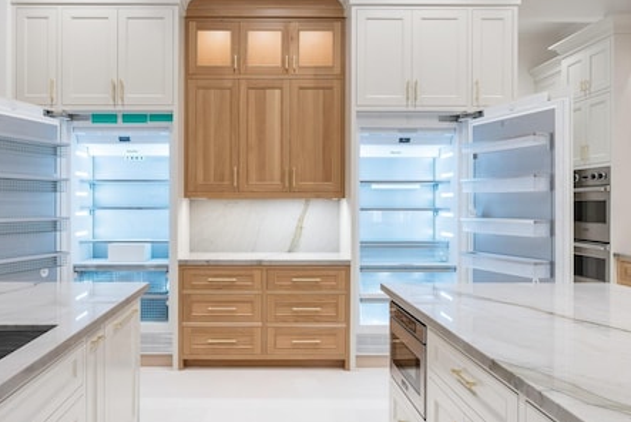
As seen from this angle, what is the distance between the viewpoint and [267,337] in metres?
3.93

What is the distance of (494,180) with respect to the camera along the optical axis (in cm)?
369

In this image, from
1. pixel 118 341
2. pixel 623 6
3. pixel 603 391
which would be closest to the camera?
pixel 603 391

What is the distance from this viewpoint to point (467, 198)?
4.10m

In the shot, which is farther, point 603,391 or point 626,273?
point 626,273

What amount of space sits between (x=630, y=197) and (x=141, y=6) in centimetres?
410

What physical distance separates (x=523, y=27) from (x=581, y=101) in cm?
84

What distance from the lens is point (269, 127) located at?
406 centimetres

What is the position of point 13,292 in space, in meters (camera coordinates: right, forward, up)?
(-1.32, 2.15, -0.36)

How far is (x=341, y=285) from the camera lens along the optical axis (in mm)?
3987

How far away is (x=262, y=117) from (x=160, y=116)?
795 mm

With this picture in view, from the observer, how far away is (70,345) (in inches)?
59.2

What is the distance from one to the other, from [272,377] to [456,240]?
1.76 m

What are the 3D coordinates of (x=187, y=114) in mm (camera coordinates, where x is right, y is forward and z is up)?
(-1016, 3989, 761)

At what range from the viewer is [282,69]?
4.06 metres

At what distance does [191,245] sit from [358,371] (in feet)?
5.73

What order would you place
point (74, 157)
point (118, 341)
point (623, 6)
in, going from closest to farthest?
point (118, 341)
point (74, 157)
point (623, 6)

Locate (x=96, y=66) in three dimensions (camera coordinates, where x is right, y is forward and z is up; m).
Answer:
(-1.67, 3.76, 1.10)

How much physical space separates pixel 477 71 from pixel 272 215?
2.01 meters

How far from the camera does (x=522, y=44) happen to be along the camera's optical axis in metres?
5.49

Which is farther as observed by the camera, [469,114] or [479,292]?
[469,114]

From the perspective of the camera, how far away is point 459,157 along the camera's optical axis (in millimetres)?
4158
